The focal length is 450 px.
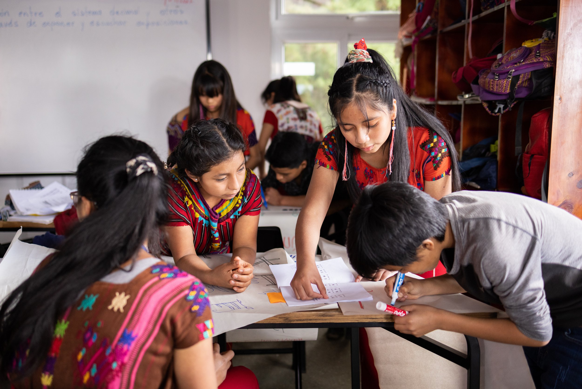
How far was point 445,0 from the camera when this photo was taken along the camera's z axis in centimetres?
265

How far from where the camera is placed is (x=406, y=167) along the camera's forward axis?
139 cm

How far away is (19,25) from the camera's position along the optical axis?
3.42 metres

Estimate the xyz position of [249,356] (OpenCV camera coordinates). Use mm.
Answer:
(-207, 812, 2244)

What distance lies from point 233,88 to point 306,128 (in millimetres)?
646

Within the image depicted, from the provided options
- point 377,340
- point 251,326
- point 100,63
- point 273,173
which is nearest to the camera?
point 251,326

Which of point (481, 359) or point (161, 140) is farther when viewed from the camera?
point (161, 140)

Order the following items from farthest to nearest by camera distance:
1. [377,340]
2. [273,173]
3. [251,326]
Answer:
[273,173] > [377,340] > [251,326]

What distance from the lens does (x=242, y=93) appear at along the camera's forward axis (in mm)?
3812

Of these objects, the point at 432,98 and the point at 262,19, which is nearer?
the point at 432,98

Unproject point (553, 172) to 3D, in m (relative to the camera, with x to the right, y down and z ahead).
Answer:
(0.94, -0.08, 1.60)

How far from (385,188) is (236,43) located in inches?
121

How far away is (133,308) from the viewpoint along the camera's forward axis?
0.75 meters

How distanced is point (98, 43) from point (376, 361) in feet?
10.7

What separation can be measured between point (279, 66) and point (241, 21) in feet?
2.09

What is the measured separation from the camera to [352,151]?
1493 mm

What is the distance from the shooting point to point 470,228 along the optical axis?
0.92m

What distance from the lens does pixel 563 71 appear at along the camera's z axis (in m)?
1.55

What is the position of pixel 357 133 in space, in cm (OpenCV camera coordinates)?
(19, -18, 131)

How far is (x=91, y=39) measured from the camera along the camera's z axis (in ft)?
11.4

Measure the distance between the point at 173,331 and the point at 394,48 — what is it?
13.1 feet

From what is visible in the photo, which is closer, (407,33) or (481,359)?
(481,359)

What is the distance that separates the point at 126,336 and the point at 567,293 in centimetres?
90
